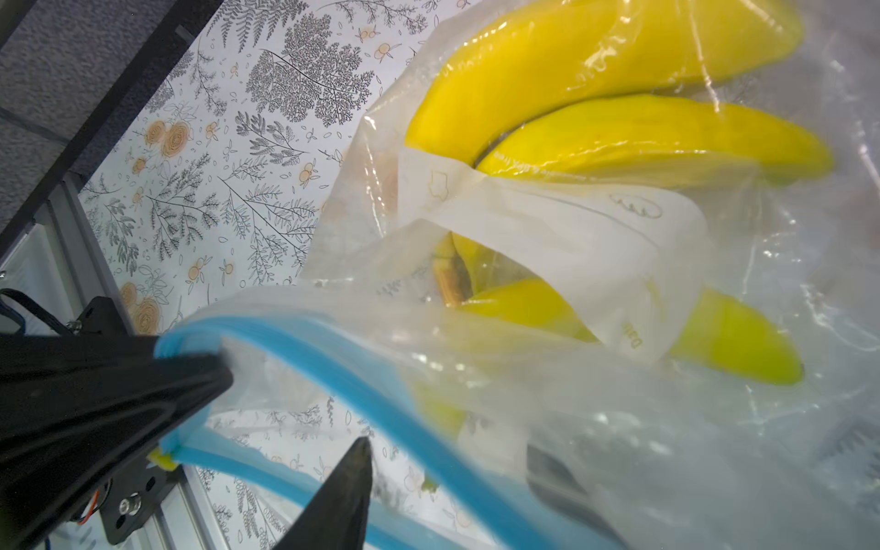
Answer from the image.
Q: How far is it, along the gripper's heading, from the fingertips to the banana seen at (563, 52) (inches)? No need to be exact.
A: 4
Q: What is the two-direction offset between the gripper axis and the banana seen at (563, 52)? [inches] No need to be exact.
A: right by 2 and up by 4
